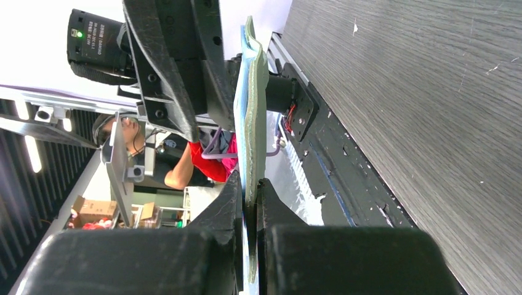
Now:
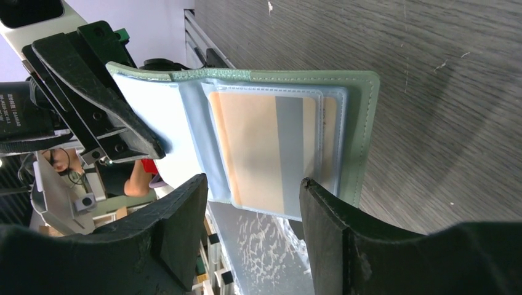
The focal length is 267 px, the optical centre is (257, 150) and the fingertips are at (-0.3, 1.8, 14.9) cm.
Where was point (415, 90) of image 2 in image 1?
[467, 89]
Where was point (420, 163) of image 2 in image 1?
[460, 149]
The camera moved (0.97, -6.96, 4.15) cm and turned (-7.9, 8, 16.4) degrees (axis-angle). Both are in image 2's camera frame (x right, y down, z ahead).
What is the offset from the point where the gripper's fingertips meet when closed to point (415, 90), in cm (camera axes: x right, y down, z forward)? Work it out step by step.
Same point in image 1: (467, 89)
Lens distortion: small
Without the rotation = (467, 89) rotated by (7.9, -8, -16.4) degrees = (393, 6)
Shift in y = 6 - 90 = -84 px
Pixels from centre = 6 - 150 = -144 px
Depth = (focal length * move down - pixels from centre * move ahead) / shift = (267 * (-6.96) - (-144) * 4.15) / (-84) = (-1858.32 - (-597.6)) / (-84) = -1260.72 / (-84) = 15.0 cm
Right of the camera ≈ 9.0 cm
Down from the camera ≈ -3.5 cm
From the fingertips = (right, down, depth) - fingertips = (9.0, -3.5, 15.0) - (-0.3, 1.8, 14.9) = (9.3, -5.3, 0.1) cm
Between the fingers? no
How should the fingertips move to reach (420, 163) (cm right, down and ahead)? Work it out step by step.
Same point in image 1: (460, 149)
Lens distortion: small
Without the rotation = (460, 149) rotated by (7.9, -8, -16.4) degrees = (398, 65)
Shift in y = 65 - 163 = -98 px
Pixels from centre = 65 - 150 = -85 px
Depth = (focal length * move down - pixels from centre * move ahead) / shift = (267 * (-6.96) - (-85) * 4.15) / (-98) = (-1858.32 - (-352.75)) / (-98) = -1505.57 / (-98) = 15.4 cm
Right of the camera = (x - centre x) * depth / focal length = (420 - 257) * 15.4 / 267 = 9.4 cm
Down from the camera = (y - centre y) * depth / focal length = (163 - 150) * 15.4 / 267 = 0.7 cm
From the fingertips = (right, down, depth) - fingertips = (9.4, 0.7, 15.4) - (-0.3, 1.8, 14.9) = (9.7, -1.1, 0.5) cm
Between the fingers? no
